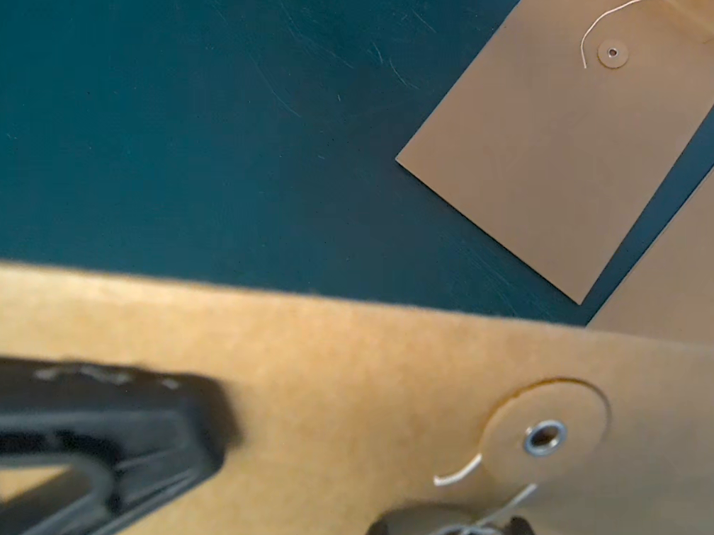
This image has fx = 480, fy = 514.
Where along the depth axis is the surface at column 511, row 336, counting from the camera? 3.0 in or so.
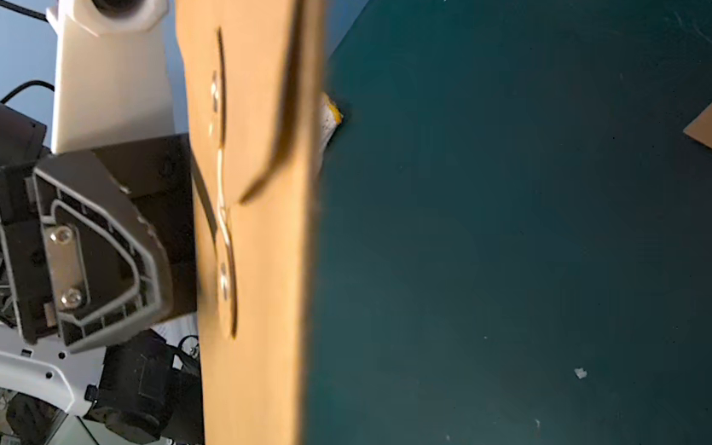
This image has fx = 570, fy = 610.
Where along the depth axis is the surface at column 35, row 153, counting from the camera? 10.1 in or so.
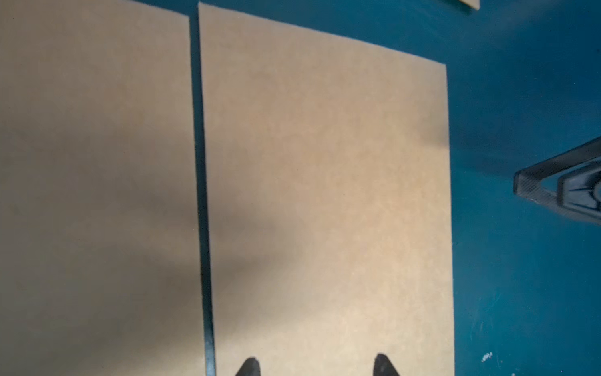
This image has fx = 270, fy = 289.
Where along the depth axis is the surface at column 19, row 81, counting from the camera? 4.5 in or so.
